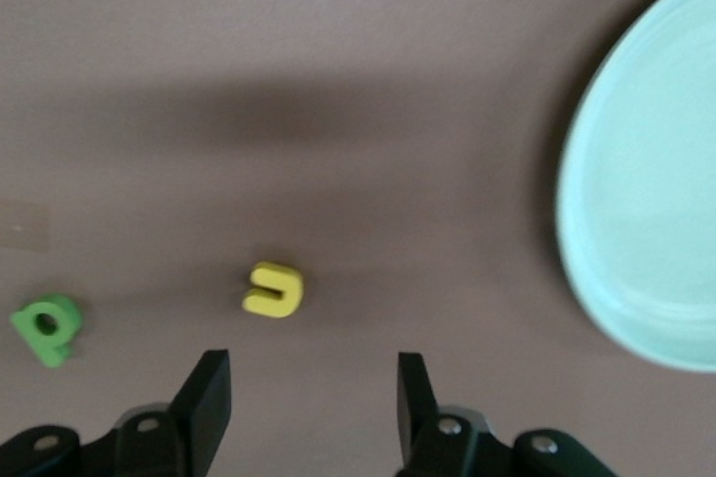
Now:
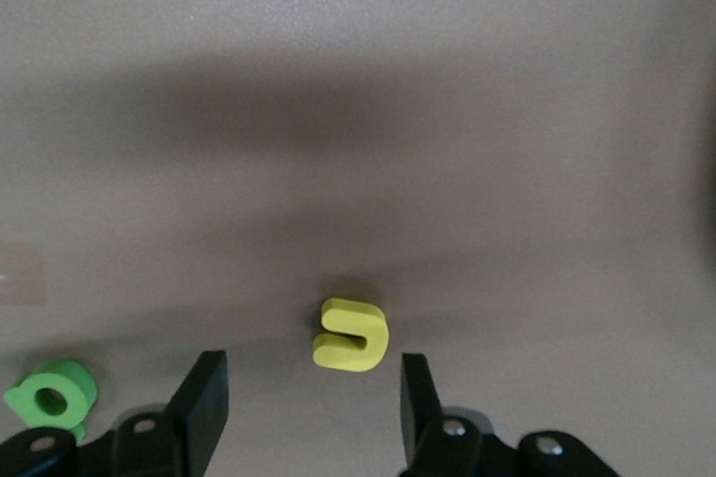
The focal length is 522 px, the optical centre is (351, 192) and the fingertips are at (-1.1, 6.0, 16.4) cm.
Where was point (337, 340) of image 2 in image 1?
[263, 292]
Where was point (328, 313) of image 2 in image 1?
[257, 272]
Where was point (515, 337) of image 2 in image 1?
[395, 299]
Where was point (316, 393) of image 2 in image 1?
[244, 332]
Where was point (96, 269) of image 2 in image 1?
[89, 227]
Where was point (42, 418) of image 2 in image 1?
[38, 337]
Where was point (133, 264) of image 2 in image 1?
[117, 226]
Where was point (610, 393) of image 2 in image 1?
[467, 348]
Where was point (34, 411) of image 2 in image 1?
[32, 331]
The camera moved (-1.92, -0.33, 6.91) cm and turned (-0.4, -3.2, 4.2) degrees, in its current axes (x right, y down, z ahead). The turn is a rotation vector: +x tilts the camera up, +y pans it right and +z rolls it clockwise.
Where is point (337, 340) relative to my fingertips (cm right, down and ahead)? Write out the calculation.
Match in image 1: (263, 292)
Lens distortion: small
Without the rotation = (263, 292) rotated by (0.4, 3.2, -4.2) degrees = (300, 293)
Parallax in y = 293 − 340 = -47 px
Pixels from centre = 293 − 192 = 101 px
Depth = (focal length × move down − pixels from centre × move ahead) ÷ parallax = (522 × (-0.33) − 101 × 6.91) ÷ (-47) = (-172.26 − 697.91) ÷ (-47) = -870.17 ÷ (-47) = 18.5 cm
Right of the camera = (x − centre x) × depth ÷ focal length = (337 − 351) × 18.5 ÷ 522 = -0.5 cm
Down from the camera = (y − centre y) × depth ÷ focal length = (340 − 192) × 18.5 ÷ 522 = 5.2 cm
From the fingertips = (right, down, depth) − fingertips = (-0.5, 5.2, 18.5) − (-1.1, 6.0, 16.4) = (0.6, -0.8, 2.1) cm
Between the fingers? no
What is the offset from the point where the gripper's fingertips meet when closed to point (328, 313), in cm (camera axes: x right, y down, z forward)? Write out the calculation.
Match in image 1: (257, 272)
Lens distortion: small
Without the rotation = (257, 272) rotated by (0.4, 3.2, -4.2) degrees = (293, 273)
Parallax in y = 273 − 313 = -40 px
Pixels from centre = 273 − 192 = 81 px
Depth = (focal length × move down − pixels from centre × move ahead) ÷ parallax = (522 × (-0.33) − 81 × 6.91) ÷ (-40) = (-172.26 − 559.71) ÷ (-40) = -731.97 ÷ (-40) = 18.3 cm
Right of the camera = (x − centre x) × depth ÷ focal length = (328 − 351) × 18.3 ÷ 522 = -0.8 cm
Down from the camera = (y − centre y) × depth ÷ focal length = (313 − 192) × 18.3 ÷ 522 = 4.2 cm
From the fingertips = (right, down, depth) − fingertips = (-0.8, 4.2, 18.3) − (-1.1, 6.0, 16.4) = (0.3, -1.8, 1.9) cm
Between the fingers? no
